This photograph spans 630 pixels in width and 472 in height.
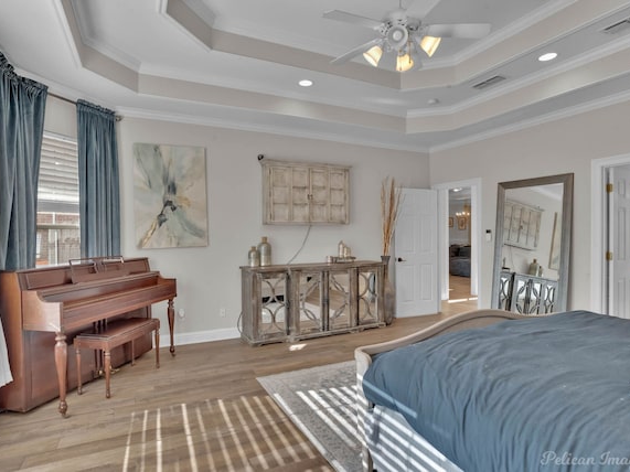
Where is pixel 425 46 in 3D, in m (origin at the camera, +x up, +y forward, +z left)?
(1.38, 2.66, -0.80)

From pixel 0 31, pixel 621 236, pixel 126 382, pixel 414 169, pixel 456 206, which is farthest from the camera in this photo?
pixel 456 206

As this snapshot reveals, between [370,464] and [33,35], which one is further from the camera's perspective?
[33,35]

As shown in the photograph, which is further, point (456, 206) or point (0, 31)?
point (456, 206)

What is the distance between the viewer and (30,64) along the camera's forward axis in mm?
2921

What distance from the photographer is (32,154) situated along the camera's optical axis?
2973mm

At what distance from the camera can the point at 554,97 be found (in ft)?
12.1

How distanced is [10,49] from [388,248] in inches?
183

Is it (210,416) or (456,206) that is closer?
(210,416)

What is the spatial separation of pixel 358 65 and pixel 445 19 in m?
1.00

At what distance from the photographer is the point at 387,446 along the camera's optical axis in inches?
68.3

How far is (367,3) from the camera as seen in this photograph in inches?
116

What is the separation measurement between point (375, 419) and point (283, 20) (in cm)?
315

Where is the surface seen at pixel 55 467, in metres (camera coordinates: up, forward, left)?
(-1.30, 2.02, 1.46)

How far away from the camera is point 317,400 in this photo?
2754mm

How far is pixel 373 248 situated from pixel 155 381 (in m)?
3.38

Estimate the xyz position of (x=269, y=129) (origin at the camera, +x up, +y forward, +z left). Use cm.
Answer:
(136, 463, 58)

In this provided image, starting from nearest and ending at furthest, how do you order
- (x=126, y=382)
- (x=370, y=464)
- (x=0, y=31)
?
(x=370, y=464)
(x=0, y=31)
(x=126, y=382)

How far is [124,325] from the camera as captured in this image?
319cm

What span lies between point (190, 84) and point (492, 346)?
3.60 metres

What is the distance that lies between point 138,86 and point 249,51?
118 centimetres

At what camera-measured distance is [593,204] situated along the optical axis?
3893 millimetres

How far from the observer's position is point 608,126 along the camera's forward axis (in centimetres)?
378
